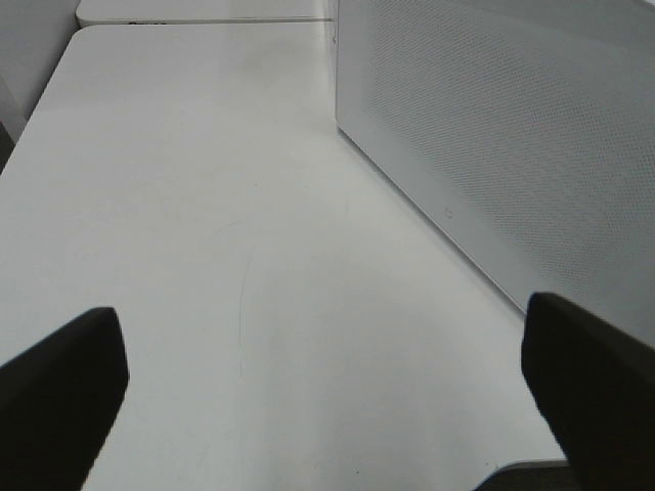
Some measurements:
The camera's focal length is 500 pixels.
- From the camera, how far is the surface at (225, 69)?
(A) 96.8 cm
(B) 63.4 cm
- (B)
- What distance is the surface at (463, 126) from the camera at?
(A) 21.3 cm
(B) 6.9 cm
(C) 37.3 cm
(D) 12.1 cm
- (C)
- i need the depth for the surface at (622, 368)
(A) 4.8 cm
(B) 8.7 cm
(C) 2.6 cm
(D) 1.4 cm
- (B)
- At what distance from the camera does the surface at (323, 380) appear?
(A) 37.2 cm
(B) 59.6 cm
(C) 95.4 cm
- (A)
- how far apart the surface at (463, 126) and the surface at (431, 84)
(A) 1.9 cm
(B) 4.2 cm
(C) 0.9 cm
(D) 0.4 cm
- (B)
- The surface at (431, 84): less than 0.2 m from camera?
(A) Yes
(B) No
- (B)
